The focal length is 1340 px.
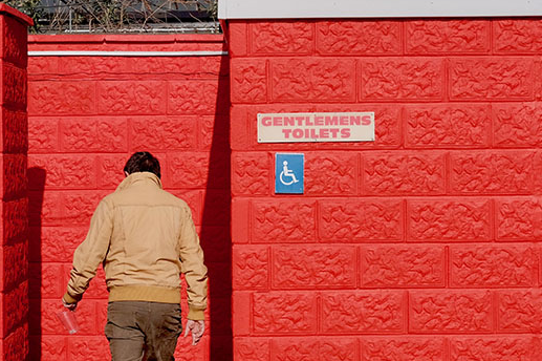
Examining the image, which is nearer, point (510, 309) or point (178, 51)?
point (510, 309)

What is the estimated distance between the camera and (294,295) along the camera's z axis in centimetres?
816

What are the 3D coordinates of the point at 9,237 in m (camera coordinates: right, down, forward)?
(-1.67, 0.37, 8.52)

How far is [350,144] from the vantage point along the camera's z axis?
819 cm

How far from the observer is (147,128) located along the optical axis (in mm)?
10709

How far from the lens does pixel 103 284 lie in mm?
10613

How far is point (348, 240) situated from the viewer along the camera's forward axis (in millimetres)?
8194

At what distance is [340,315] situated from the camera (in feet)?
26.8

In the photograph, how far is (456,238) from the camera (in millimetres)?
8225

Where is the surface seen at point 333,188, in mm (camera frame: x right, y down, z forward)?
(382, 49, 8180)

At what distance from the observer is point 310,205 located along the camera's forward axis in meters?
8.17

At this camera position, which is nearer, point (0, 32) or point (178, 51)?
point (0, 32)

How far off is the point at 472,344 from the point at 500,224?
76cm

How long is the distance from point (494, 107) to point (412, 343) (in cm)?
152

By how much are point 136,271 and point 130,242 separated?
0.18m

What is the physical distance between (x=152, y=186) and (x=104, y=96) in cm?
225

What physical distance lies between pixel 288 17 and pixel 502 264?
2.00 m

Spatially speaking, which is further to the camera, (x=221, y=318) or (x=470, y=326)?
(x=221, y=318)

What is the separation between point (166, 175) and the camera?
10.7 meters

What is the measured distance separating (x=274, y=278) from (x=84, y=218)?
2965 mm

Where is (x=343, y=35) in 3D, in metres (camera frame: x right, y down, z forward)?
(0.44, -0.88, 8.17)
